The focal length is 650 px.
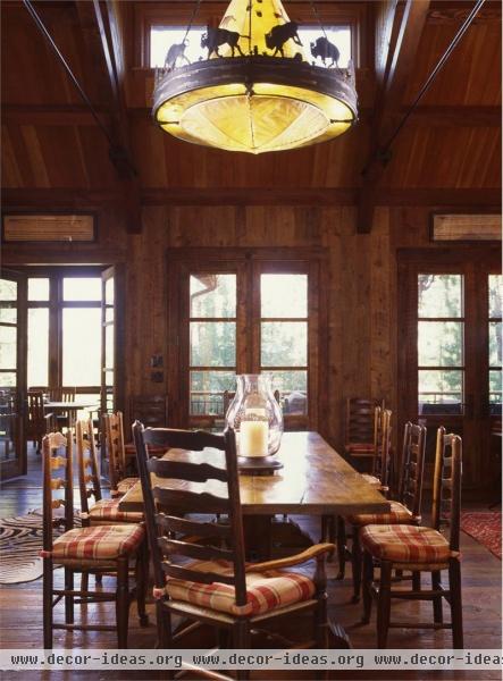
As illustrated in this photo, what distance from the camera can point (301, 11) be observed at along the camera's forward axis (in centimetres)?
603

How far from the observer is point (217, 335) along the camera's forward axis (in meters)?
6.81

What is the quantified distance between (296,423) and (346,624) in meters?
3.46

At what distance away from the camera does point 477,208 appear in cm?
683

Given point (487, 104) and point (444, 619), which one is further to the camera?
point (487, 104)

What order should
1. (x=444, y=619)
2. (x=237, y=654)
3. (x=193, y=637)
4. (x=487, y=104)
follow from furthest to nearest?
(x=487, y=104) > (x=444, y=619) > (x=193, y=637) > (x=237, y=654)

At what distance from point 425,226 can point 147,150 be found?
2.96 meters

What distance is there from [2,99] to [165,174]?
64.3 inches

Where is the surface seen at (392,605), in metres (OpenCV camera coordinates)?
(0.79, 1.49, 3.65)

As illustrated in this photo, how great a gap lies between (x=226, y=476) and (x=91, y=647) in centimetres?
155

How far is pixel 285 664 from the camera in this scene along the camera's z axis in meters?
2.66

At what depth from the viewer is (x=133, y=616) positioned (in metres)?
3.45

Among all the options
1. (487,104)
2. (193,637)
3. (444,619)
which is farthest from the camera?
(487,104)

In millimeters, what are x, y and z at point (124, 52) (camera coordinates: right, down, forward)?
(-1165, -2637, 5961)

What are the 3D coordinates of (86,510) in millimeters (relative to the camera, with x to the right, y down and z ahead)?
(-892, 920, 3527)

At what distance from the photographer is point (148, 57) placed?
6156mm

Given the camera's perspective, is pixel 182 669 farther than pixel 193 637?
No

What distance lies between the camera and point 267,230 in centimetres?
678

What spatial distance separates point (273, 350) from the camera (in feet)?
22.3

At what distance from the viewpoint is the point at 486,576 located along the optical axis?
4.07 metres

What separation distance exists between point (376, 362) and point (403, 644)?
387cm

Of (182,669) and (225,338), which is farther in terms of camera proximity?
(225,338)

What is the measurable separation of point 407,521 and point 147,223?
4395mm
